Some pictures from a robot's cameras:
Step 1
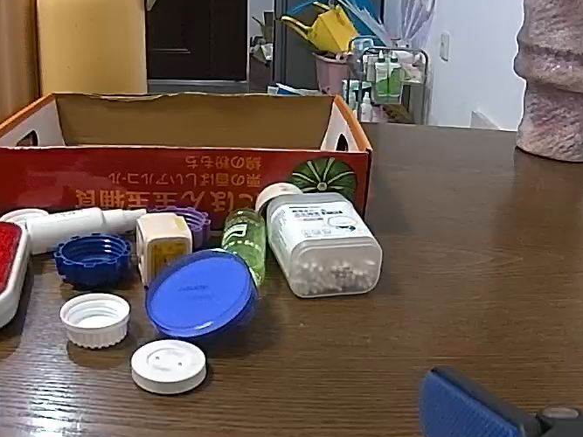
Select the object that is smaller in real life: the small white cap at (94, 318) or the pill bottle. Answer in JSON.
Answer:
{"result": "small white cap"}
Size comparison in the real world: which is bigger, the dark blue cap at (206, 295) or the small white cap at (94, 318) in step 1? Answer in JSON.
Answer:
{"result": "dark blue cap"}
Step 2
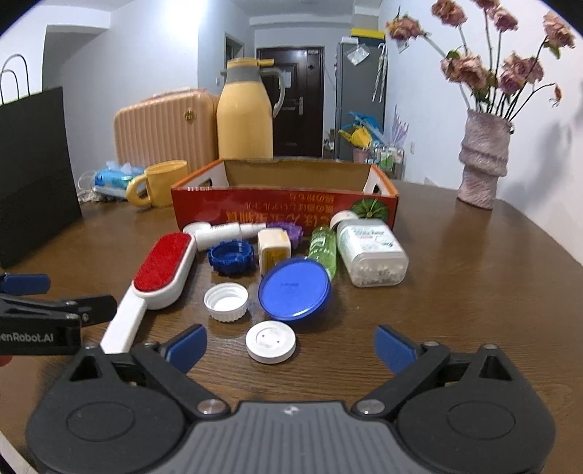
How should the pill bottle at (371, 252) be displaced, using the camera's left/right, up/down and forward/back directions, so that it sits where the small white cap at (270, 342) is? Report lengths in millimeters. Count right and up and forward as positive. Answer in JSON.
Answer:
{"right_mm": -98, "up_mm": -73, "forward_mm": -60}
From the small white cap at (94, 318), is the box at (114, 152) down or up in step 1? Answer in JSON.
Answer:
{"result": "up"}
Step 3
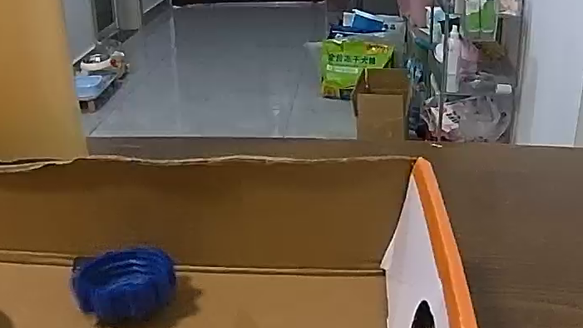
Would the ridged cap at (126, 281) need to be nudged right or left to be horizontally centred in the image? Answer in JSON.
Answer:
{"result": "right"}
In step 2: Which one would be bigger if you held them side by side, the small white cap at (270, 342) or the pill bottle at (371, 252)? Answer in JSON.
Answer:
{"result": "pill bottle"}
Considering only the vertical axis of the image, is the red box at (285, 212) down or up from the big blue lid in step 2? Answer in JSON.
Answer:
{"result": "up"}
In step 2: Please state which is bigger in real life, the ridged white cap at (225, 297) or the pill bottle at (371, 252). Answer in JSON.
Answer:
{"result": "pill bottle"}
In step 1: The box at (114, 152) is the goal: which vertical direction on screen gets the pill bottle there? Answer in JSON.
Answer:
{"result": "up"}
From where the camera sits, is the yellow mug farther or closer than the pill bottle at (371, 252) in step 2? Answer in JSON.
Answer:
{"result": "farther"}
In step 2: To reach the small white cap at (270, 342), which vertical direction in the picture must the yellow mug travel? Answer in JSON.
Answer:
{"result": "down"}
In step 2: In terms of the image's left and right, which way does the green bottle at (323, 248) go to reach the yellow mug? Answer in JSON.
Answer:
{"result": "left"}
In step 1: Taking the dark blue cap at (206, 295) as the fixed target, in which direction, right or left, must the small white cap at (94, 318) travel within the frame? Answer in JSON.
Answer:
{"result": "right"}
